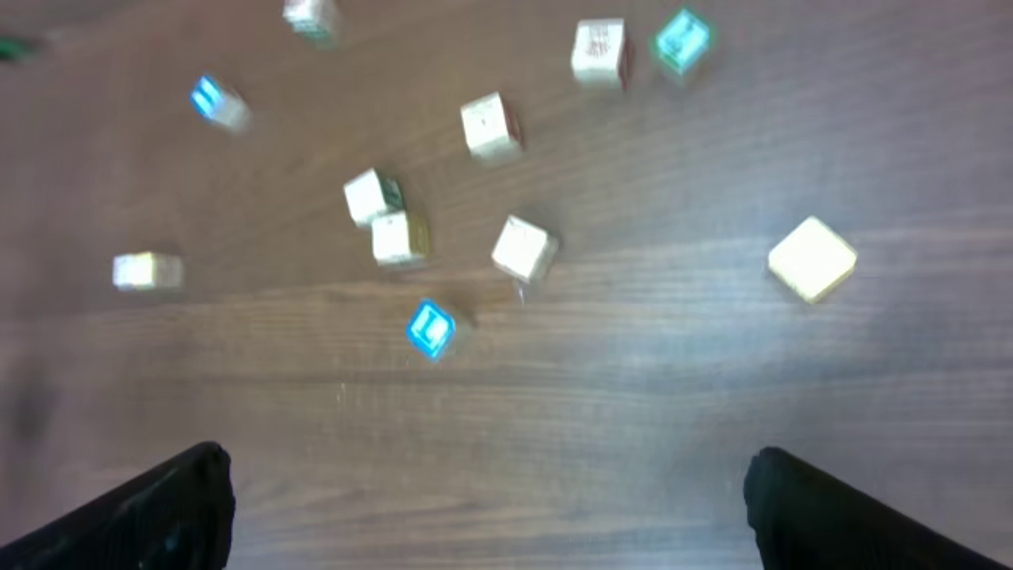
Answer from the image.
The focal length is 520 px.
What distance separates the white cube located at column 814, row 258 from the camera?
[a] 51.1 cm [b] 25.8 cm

b

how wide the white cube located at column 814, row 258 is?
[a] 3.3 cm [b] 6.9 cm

a

